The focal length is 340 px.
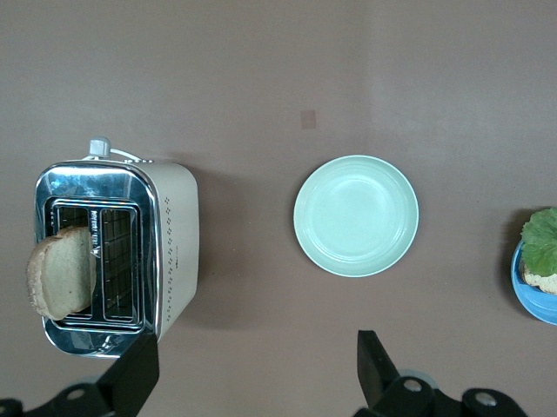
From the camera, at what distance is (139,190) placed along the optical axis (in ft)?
1.27

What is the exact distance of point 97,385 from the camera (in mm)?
112

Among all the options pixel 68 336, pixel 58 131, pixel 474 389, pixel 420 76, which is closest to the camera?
pixel 474 389

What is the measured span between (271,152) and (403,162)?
215 mm

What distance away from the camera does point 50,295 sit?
1.214 feet

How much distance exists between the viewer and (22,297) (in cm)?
61.3

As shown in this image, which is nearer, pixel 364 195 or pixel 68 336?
pixel 68 336

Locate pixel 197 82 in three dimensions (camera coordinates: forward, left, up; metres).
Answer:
(0.543, 0.136, 0.211)

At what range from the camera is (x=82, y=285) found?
0.41 metres

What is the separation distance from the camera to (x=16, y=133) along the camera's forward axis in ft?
1.86

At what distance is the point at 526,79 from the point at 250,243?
510mm

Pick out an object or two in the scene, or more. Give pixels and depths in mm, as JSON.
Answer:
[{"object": "toaster", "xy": [173, 243], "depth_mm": 442}]

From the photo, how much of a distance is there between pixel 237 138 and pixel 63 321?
13.87 inches

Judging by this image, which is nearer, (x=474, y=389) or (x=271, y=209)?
(x=474, y=389)

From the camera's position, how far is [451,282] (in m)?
0.57

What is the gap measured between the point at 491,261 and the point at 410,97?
1.006 ft

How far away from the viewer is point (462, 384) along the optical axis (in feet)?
1.96

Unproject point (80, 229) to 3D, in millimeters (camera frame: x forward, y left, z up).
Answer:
(407, 244, -21)
